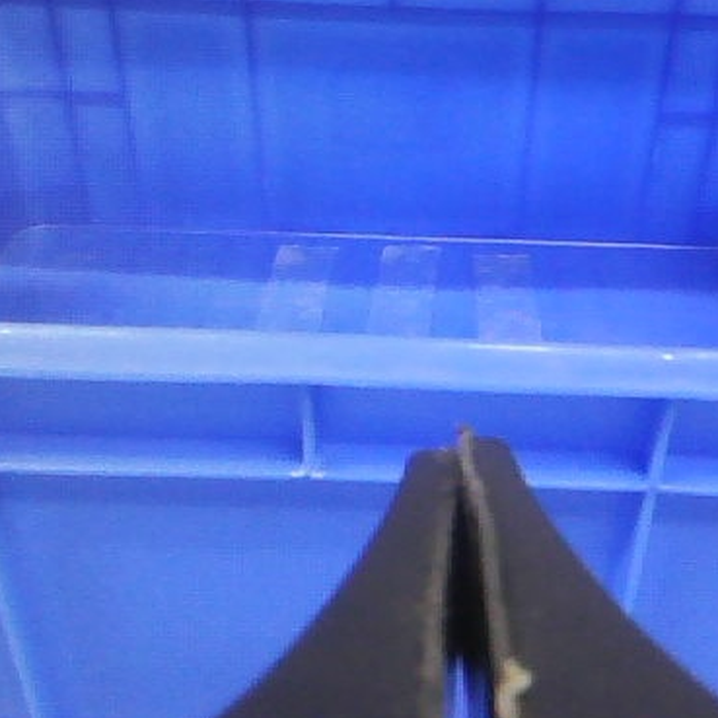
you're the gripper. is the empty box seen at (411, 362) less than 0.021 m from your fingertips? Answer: no
